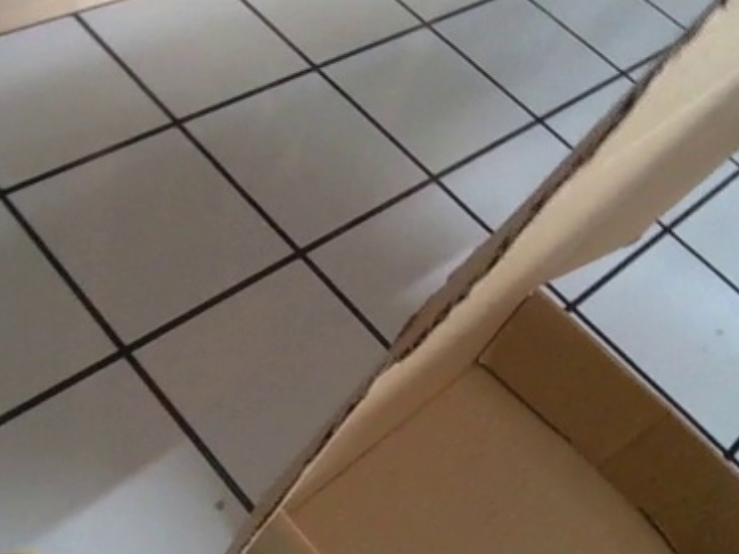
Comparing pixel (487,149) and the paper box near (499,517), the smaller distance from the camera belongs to the paper box near (499,517).
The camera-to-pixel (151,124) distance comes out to 40.1 cm.
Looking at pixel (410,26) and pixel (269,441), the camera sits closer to pixel (269,441).
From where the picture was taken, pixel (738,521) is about 31.5 cm away.
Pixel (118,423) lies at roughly 30.0 cm from the camera.
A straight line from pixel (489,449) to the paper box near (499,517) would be 3.0 cm long.
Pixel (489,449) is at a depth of 34.4 cm.
